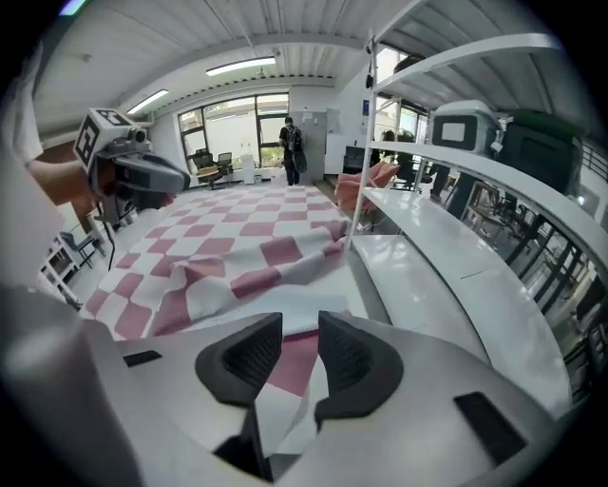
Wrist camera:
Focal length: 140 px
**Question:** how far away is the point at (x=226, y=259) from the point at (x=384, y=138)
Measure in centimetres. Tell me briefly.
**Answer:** The point at (x=384, y=138) and the point at (x=226, y=259) sit about 489cm from each other.

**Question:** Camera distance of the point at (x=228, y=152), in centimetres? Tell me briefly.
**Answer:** Seen from the camera, the point at (x=228, y=152) lies at a depth of 313cm.

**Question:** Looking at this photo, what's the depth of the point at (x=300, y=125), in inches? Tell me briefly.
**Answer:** Measured from the camera, the point at (x=300, y=125) is 115in away.

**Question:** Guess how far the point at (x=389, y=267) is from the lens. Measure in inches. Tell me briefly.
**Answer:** The point at (x=389, y=267) sits 40in from the camera.

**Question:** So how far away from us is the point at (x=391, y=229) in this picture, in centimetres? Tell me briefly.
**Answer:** Seen from the camera, the point at (x=391, y=229) lies at a depth of 154cm.

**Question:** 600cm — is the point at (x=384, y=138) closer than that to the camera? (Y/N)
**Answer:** Y

